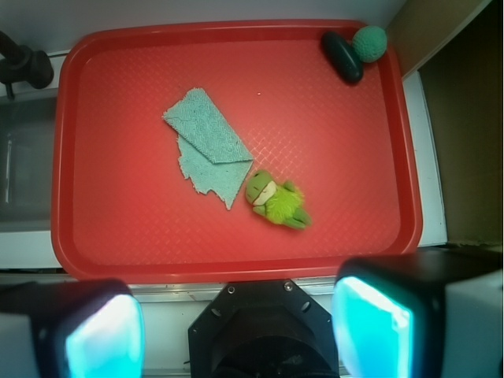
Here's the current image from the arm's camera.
Bigger in real life: the teal cloth at pixel x=216, y=159 or the green animal at pixel x=279, y=202?
Answer: The teal cloth.
Tell me the distance from the viewpoint to the green animal at pixel x=279, y=202. Spell it out.
Answer: Twenty-six centimetres.
Estimate the camera's range to the teal cloth at pixel x=216, y=159. Spell it out.
Answer: Twenty-nine centimetres.
